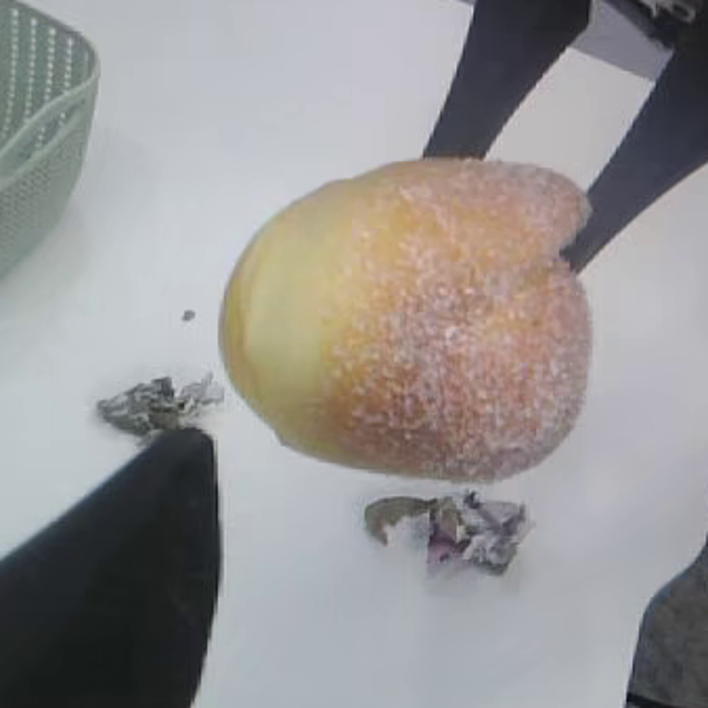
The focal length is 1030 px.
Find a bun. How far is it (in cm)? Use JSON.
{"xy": [409, 336], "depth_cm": 14.9}
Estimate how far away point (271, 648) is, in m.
0.41
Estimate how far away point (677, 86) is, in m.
0.22
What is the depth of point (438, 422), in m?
0.15
